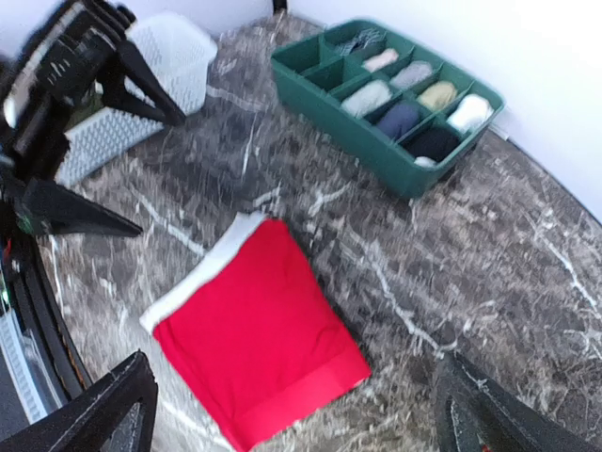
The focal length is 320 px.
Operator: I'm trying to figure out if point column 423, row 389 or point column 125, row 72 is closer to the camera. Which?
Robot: point column 125, row 72
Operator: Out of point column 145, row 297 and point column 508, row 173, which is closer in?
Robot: point column 145, row 297
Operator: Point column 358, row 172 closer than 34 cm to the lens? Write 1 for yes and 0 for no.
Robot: 0
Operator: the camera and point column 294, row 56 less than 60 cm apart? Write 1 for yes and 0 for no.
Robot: 1
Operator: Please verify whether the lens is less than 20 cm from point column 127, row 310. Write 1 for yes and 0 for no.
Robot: 0
